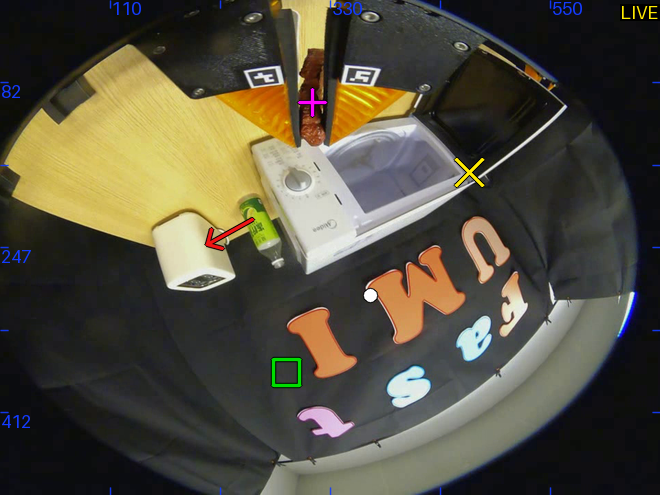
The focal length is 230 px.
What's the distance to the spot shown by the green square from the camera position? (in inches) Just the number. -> 25.7
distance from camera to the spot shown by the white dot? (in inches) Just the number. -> 29.0
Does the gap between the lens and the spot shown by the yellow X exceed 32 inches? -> nope
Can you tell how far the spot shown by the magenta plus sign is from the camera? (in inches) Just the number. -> 3.8
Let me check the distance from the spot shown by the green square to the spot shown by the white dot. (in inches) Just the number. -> 17.3
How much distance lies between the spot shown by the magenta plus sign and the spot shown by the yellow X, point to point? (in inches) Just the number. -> 17.3
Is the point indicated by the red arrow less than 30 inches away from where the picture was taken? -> yep
